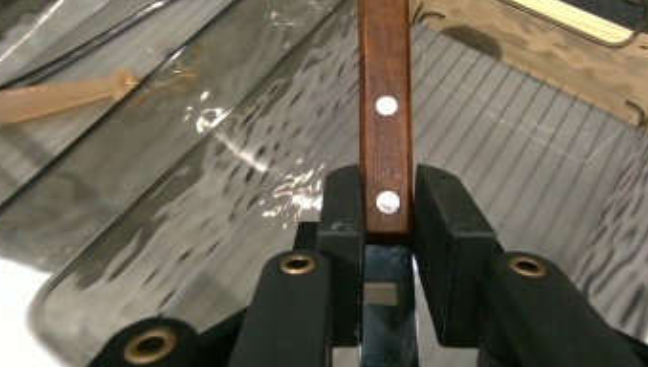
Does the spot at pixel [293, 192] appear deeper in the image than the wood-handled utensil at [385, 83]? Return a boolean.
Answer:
True
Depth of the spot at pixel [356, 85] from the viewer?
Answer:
9.5 inches.
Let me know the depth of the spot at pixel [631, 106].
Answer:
8.7 inches.
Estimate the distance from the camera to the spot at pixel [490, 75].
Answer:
9.6 inches.
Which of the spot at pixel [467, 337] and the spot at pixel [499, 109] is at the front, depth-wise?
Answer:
The spot at pixel [467, 337].
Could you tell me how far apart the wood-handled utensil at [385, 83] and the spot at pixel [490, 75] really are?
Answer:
7.1 inches.
